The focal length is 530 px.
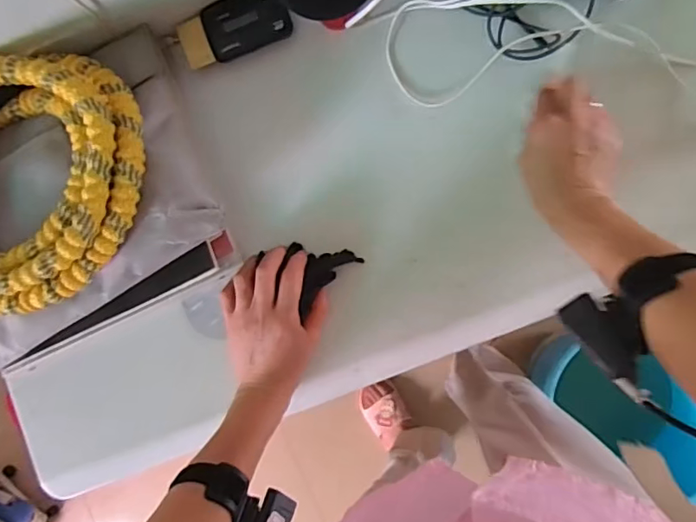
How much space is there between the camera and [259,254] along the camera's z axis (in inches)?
21.62

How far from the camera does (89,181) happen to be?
0.463 metres

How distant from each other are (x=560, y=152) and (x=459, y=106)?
11.2 cm

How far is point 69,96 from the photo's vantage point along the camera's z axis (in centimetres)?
47.2

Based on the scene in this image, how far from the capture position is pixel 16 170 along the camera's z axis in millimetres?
525

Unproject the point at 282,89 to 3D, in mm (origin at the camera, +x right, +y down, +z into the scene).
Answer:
(-76, -196, 602)

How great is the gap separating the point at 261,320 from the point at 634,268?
320mm

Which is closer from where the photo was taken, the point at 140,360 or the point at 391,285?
the point at 391,285

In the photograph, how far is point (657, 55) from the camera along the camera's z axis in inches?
20.97

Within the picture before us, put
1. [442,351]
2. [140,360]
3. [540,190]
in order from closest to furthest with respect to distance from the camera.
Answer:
1. [540,190]
2. [442,351]
3. [140,360]

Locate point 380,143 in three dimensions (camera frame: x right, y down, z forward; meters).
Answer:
(0.033, -0.125, 0.569)

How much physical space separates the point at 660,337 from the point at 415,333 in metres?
0.235

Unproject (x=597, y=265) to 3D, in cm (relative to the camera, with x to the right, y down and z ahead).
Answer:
(19.9, 0.3, 44.6)

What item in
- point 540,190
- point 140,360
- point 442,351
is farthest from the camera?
point 140,360

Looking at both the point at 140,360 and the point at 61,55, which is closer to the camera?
the point at 61,55

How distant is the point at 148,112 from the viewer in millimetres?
521

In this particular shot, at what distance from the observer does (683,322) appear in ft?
1.191

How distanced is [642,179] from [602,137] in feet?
0.376

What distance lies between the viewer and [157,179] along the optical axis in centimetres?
49.8

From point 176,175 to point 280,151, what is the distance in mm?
134

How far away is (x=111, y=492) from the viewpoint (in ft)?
4.886

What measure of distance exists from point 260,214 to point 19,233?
253 millimetres
